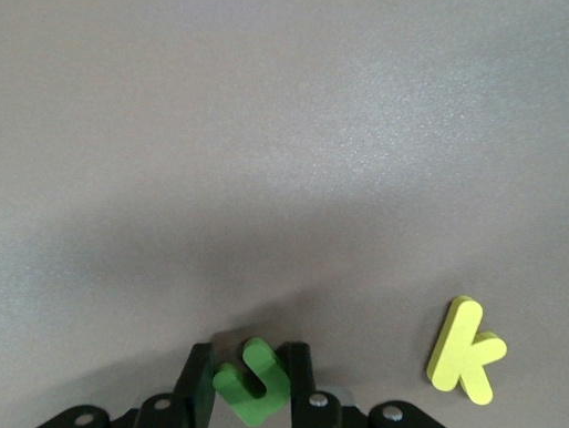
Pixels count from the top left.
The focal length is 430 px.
Input: From the camera's point of view, is the surface at (482, 18) more than 3 in away? (yes/no)
Output: Yes.
Input: The surface at (192, 277) to the green letter at (272, 387), how far? Roughly is fine. Tell me briefly.
Output: About 2 in, straight-line.
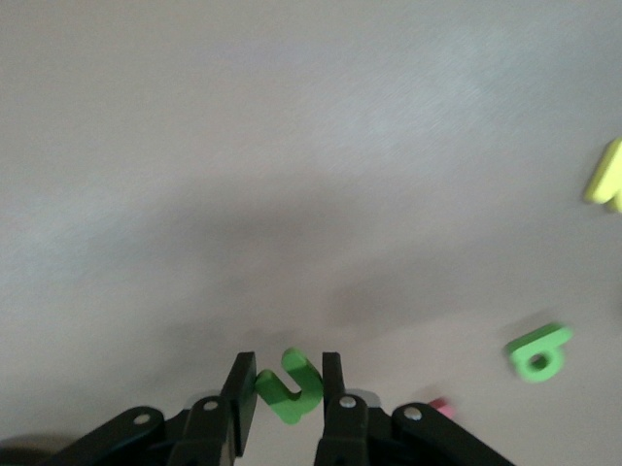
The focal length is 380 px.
Input: From the camera's point of view, is the yellow letter at (607, 174) more than 5 in away? (yes/no)
Output: Yes.
Input: The small bright green letter at (308, 384) to the yellow letter at (607, 174), how far? Roughly is fine. Tell me briefly.
Output: About 7 in, straight-line.
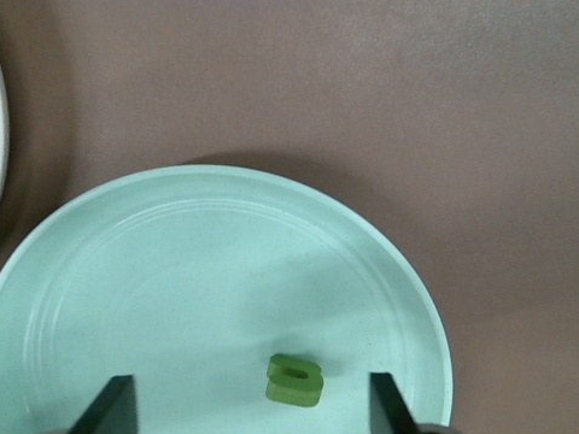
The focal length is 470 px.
Input: From the camera's point of view, is the mint green plate at (113, 288) more than 3 in away? (yes/no)
Output: Yes.
Input: The surface at (397, 80) to the mint green plate at (113, 288), how far? Roughly is fine. Tell me briefly.
Output: About 6 in, straight-line.
